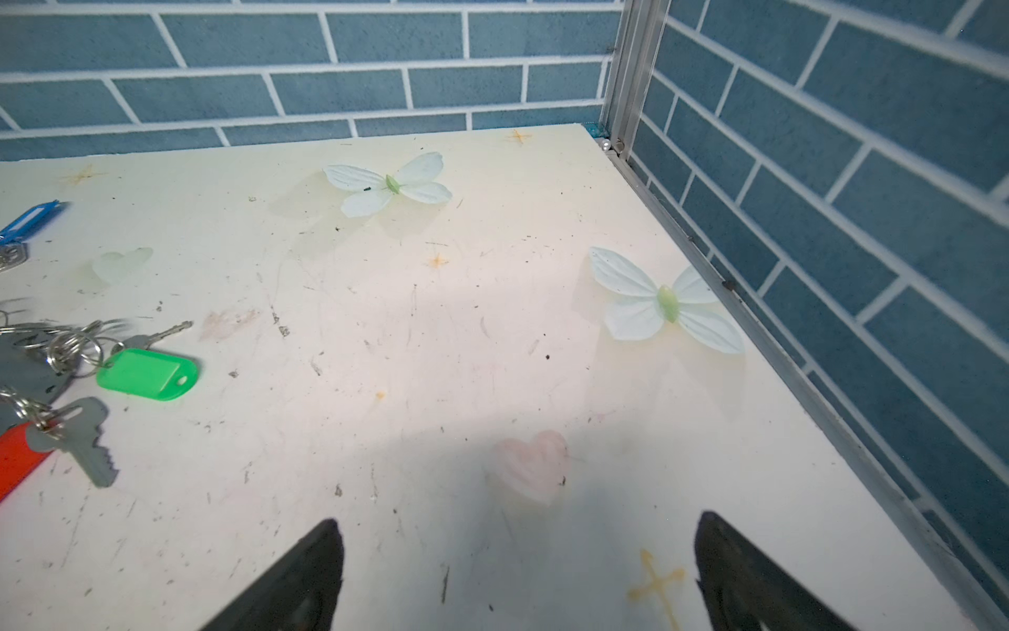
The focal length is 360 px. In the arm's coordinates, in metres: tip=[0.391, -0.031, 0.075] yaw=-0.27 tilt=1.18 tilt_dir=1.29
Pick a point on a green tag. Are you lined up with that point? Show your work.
Green tag: at (145, 373)
Where the gripper would land if it went straight down: (505, 576)
Gap right in the image ~ -0.190 m
Gap up in the image ~ 0.082 m
Image right, in the arm's axes = (cos(yaw), sin(yaw)) = (cos(-0.27), sin(-0.27)) = (0.964, -0.267)
Image up, in the arm's axes = (-sin(yaw), cos(yaw)) = (0.267, 0.964)
Move = gap right * image right + gap up * image up = -0.190 * (0.964, -0.267) + 0.082 * (0.267, 0.964) = (-0.161, 0.130) m
Goal = tip + move = (0.391, -0.031) + (-0.161, 0.130) = (0.230, 0.099) m
Length of the move = sqrt((-0.161)**2 + 0.130**2) = 0.207 m
Lined up (within 0.02 m)? 0.207 >= 0.02, so no
